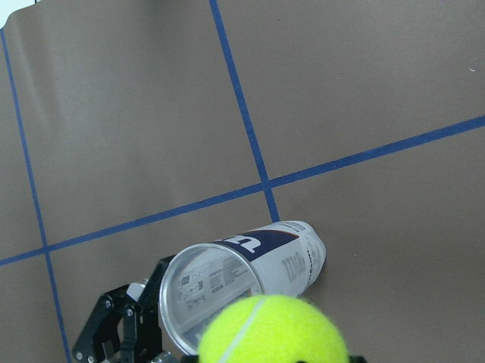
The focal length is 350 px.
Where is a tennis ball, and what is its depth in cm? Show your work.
Pixel: (263, 328)
Edge pixels: (207, 328), (336, 328)
Span in pixels = 336 - 207 = 129 px
Physical span ≈ 6.2 cm
Depth = focal length × physical span / span in pixels = 350 × 6.2 / 129 = 16.8 cm
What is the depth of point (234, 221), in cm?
44.6
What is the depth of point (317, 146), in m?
0.40
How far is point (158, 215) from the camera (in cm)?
49.3
